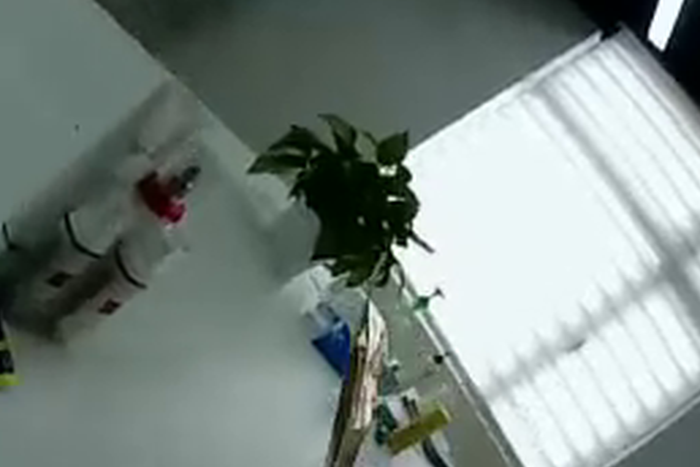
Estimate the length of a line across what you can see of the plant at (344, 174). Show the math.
Real span ~ 30.5 cm
Opposite edges: (314, 131), (395, 247)
Span in pixels = sqrt((395 - 314)**2 + (247 - 131)**2) = 141 px
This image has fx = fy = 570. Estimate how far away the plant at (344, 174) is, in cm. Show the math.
Depth = focal length * real span / span in pixels = 570 * 30.5 / 141 = 123.3 cm
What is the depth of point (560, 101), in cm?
256.1
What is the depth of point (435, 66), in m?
2.72
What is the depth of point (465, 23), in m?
2.73
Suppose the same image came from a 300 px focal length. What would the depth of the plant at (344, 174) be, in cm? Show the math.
Depth = focal length * real span / span in pixels = 300 * 30.5 / 141 = 64.9 cm
